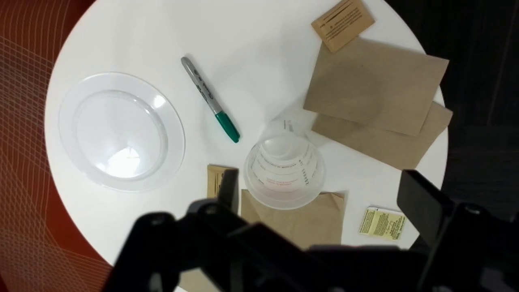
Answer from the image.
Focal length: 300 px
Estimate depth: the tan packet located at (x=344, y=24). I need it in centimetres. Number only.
37
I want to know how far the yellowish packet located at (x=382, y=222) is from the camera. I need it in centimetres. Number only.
47
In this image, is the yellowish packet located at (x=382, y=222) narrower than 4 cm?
No
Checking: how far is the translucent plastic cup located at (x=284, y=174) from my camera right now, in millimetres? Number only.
404
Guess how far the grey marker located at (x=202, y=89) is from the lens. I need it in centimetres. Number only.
40
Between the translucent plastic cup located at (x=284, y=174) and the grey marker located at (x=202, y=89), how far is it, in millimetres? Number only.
160
